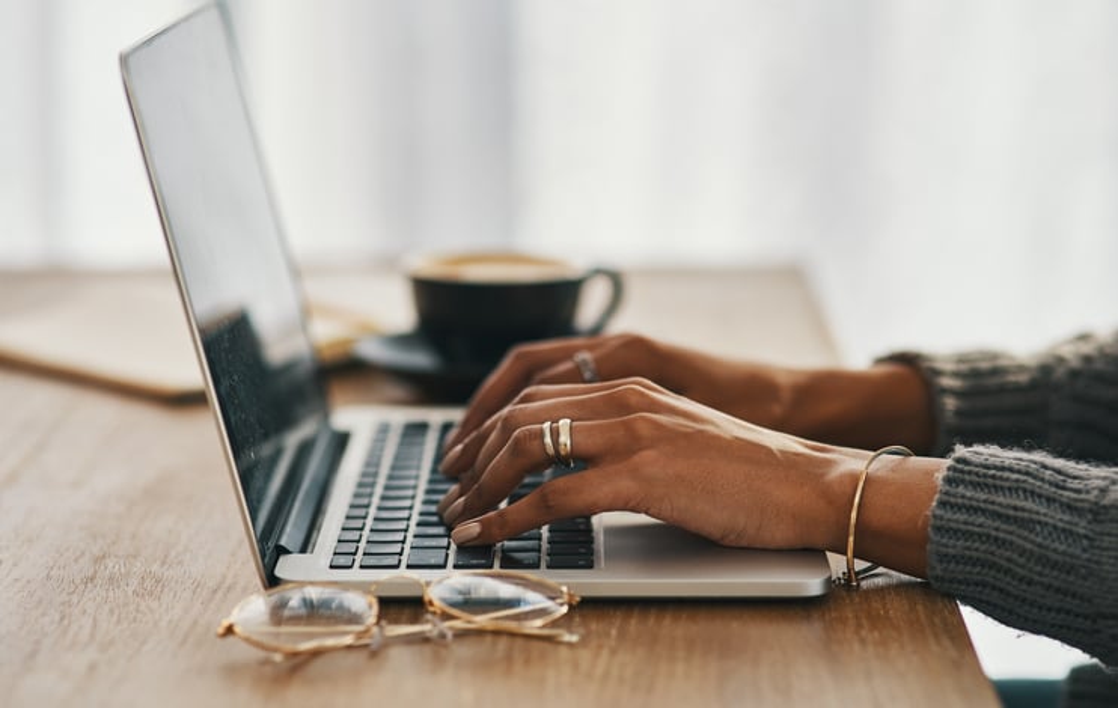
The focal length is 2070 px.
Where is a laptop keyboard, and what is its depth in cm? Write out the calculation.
Pixel: (421, 524)
Endpoints: (351, 497), (592, 549)
Span in pixels = √((592 - 351)² + (549 - 497)²) = 247 px
Actual span ≈ 10.1 cm
Distance = focal length · actual span / span in pixels = 2070 · 10.1 / 247 = 84.6 cm
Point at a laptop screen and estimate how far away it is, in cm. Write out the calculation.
Pixel: (226, 250)
Endpoints: (177, 24), (262, 553)
Span in pixels = √((262 - 177)² + (553 - 24)²) = 536 px
Actual span ≈ 23.1 cm
Distance = focal length · actual span / span in pixels = 2070 · 23.1 / 536 = 89.2 cm
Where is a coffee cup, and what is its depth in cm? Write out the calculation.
Pixel: (504, 302)
Endpoints: (416, 306), (621, 294)
Span in pixels = √((621 - 416)² + (306 - 294)²) = 205 px
Actual span ≈ 11.0 cm
Distance = focal length · actual span / span in pixels = 2070 · 11.0 / 205 = 111.1 cm
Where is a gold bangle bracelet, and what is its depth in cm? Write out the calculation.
Pixel: (858, 505)
Endpoints: (846, 585), (883, 448)
Span in pixels = √((883 - 846)² + (585 - 448)²) = 142 px
Actual span ≈ 5.6 cm
Distance = focal length · actual span / span in pixels = 2070 · 5.6 / 142 = 81.6 cm
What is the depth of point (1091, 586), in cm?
79.0
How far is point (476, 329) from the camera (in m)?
1.103
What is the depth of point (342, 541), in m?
0.838
